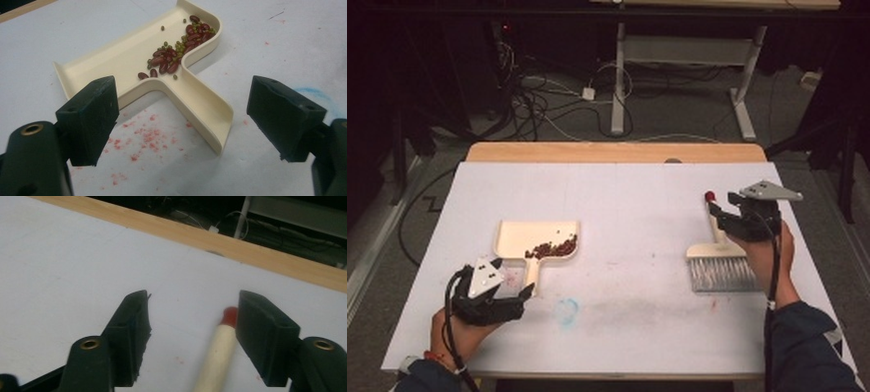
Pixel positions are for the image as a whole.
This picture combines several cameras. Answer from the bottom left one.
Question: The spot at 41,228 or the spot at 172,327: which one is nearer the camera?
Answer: spot at 172,327

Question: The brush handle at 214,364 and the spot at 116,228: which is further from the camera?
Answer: spot at 116,228

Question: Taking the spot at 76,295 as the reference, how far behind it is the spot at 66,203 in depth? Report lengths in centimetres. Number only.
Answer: 19.9

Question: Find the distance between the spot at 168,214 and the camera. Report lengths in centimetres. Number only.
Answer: 182.7

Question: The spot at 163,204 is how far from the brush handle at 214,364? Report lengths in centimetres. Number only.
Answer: 174.9

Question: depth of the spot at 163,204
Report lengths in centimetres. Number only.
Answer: 174.1

